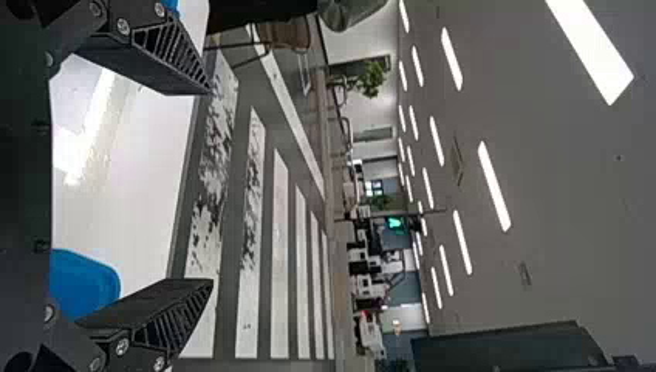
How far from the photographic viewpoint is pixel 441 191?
7770 mm

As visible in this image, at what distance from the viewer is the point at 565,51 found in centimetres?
254.6

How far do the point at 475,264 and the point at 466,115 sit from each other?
2583 millimetres

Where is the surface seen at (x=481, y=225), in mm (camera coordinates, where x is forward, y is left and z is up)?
(5239, -2323, -641)

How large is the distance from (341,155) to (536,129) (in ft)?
16.823

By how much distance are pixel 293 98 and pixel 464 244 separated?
411.6 cm

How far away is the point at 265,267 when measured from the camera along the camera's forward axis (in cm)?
307.7

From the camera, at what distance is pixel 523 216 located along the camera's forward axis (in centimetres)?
369.9

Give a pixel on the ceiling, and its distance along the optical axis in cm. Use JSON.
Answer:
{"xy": [542, 233], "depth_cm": 332.6}

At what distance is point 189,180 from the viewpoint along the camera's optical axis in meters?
2.015

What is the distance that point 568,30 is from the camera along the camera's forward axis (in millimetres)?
2457

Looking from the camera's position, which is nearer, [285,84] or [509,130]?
[509,130]

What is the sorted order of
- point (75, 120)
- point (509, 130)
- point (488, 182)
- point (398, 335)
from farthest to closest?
point (398, 335)
point (488, 182)
point (509, 130)
point (75, 120)

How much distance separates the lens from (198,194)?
210.2cm

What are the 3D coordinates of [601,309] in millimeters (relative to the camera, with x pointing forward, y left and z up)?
(2552, -2050, -955)

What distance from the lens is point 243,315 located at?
248.3 cm

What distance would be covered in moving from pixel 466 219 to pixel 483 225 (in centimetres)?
97.1
